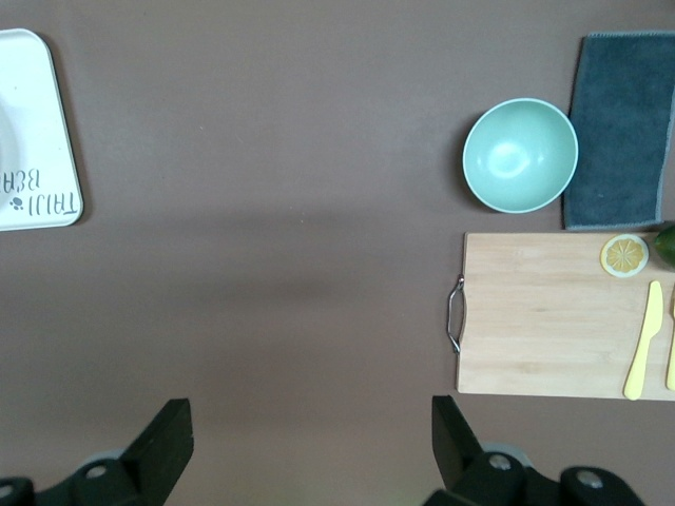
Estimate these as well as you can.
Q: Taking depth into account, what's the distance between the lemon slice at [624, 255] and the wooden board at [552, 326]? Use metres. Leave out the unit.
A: 0.131
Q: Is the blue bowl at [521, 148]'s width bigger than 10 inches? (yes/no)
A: No.
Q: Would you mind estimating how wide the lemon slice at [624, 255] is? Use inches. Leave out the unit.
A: 2.3
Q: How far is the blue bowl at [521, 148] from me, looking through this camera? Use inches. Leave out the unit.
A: 20.3
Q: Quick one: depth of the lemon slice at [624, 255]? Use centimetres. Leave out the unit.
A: 53.2
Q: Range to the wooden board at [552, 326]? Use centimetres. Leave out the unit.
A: 56.2
